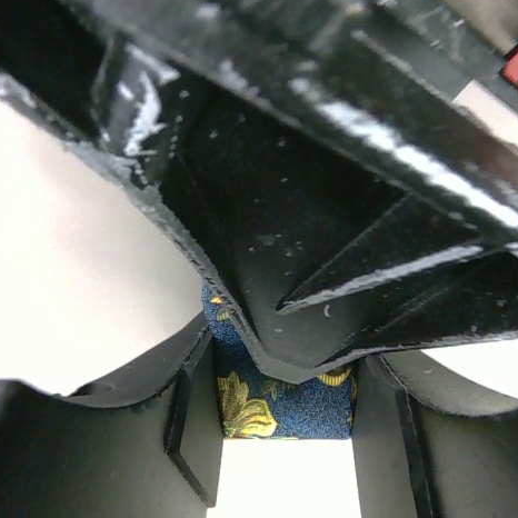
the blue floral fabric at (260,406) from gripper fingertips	1.5 inches
